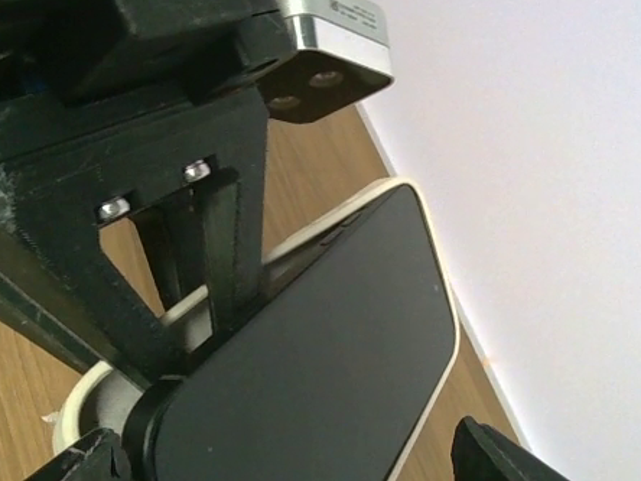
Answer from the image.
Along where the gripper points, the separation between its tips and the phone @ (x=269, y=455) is 18 millimeters.
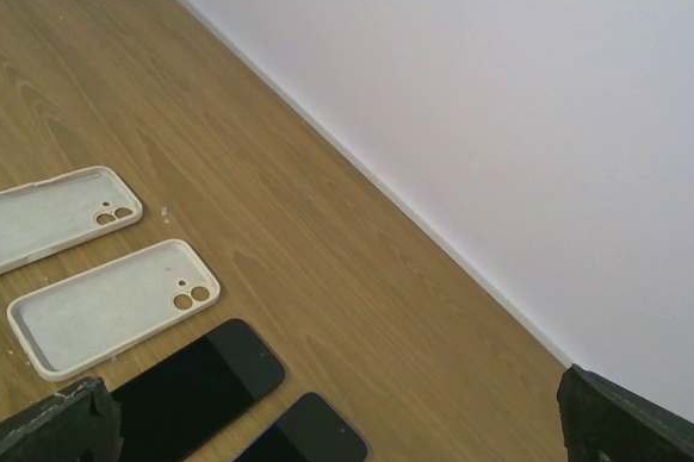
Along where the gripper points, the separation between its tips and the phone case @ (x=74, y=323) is 223 millimeters.
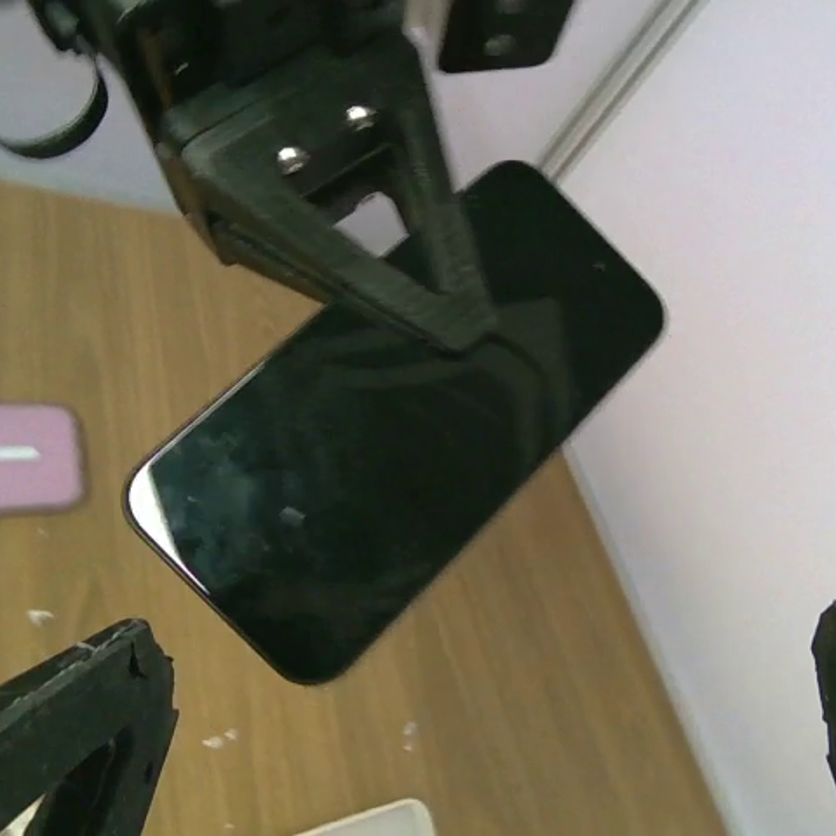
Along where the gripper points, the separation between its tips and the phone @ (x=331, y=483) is 75 millimeters.
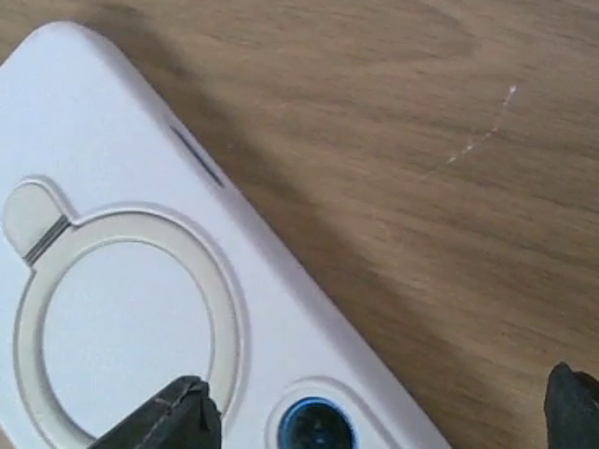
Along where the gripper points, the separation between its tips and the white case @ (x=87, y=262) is 47 millimeters.
